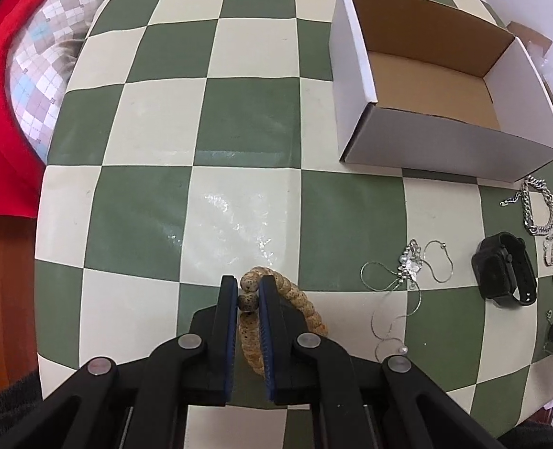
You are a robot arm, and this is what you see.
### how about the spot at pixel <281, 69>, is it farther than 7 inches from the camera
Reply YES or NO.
YES.

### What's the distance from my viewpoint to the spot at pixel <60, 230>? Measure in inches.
7.0 inches.

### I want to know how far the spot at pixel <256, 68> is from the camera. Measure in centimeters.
21.0 centimeters.

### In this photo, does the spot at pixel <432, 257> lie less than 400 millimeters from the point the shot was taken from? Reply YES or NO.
YES.

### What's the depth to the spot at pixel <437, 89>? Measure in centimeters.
21.2 centimeters.

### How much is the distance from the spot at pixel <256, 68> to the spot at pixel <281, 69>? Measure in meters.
0.020 meters.

